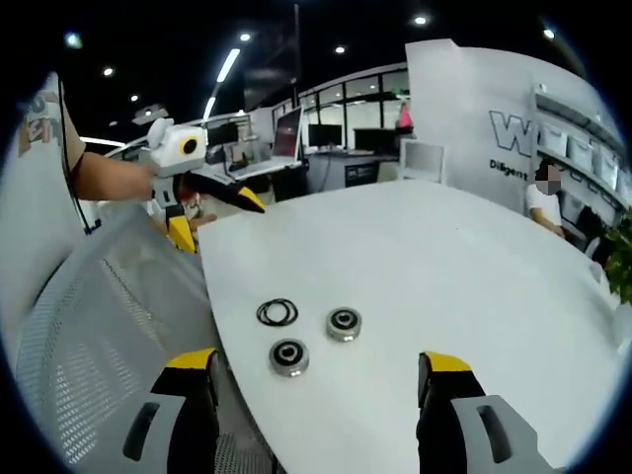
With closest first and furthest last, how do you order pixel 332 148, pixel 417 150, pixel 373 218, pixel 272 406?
pixel 272 406, pixel 373 218, pixel 417 150, pixel 332 148

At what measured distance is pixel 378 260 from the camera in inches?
14.68

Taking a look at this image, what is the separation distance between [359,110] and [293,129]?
334.9 centimetres

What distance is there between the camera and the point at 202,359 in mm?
88

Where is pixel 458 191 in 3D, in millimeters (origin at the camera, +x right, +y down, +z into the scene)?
(737, -313, 890)

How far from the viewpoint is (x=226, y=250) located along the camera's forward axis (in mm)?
423

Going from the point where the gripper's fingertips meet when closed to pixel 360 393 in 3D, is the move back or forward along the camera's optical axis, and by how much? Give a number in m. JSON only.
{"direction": "forward", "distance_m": 0.045}

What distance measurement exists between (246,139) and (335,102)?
191.8cm

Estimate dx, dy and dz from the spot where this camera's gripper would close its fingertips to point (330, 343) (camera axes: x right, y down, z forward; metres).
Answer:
(0.010, 0.047, 0.103)

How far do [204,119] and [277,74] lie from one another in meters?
4.297

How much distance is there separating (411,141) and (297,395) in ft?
6.336

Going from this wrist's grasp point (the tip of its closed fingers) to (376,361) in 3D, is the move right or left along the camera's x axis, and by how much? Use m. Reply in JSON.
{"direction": "right", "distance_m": 0.060}

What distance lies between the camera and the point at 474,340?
0.201 meters

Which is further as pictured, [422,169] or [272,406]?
[422,169]

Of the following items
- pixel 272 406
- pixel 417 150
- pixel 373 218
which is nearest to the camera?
pixel 272 406

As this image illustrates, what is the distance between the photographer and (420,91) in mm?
1738

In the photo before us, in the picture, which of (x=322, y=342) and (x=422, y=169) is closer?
(x=322, y=342)

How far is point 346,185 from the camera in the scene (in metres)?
2.166

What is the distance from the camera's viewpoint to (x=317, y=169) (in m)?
2.328

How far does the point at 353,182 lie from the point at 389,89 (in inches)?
84.81

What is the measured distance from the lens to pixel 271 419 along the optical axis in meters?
0.147

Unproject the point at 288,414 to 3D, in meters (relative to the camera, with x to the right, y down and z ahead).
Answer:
(-0.028, 0.156, 0.153)

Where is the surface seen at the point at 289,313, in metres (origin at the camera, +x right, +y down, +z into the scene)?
(-0.038, 0.084, 0.269)

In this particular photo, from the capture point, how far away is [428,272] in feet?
1.103

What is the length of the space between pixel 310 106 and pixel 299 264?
4.748m

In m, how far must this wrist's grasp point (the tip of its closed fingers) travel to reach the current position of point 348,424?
0.102

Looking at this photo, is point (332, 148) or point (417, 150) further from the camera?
point (332, 148)
